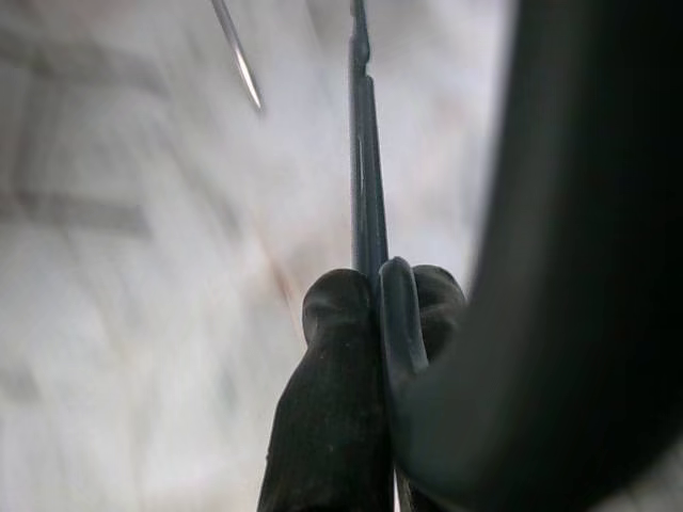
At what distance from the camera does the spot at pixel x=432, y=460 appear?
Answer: about 0.067 metres
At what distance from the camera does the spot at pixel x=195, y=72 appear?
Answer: about 0.964 metres
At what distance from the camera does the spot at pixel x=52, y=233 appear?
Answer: about 0.934 metres
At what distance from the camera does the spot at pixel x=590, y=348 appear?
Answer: about 0.064 metres
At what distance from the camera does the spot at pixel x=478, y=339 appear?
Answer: about 0.072 metres
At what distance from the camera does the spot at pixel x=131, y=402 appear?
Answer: about 0.799 metres
